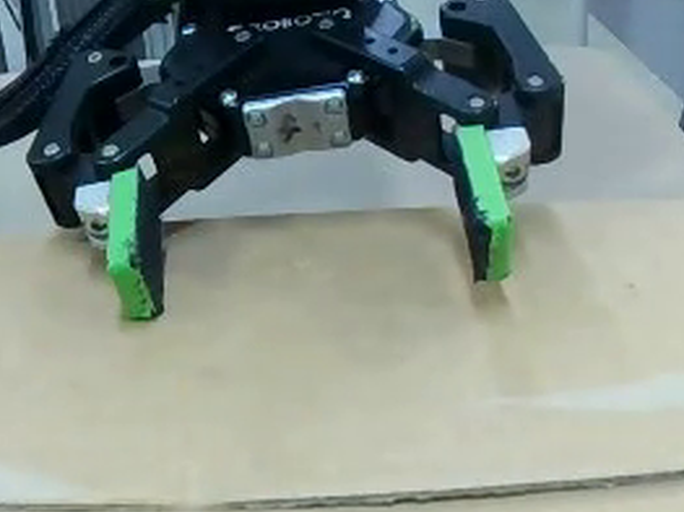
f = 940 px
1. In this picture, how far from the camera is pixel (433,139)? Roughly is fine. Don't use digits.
Twenty-six centimetres.
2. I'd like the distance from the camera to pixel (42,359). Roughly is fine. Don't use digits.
Twenty-three centimetres.
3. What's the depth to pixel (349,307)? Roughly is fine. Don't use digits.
Twenty-four centimetres.
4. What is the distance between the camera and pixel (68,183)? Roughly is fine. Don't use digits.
Twenty-six centimetres.
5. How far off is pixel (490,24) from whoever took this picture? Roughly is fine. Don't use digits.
Twenty-seven centimetres.
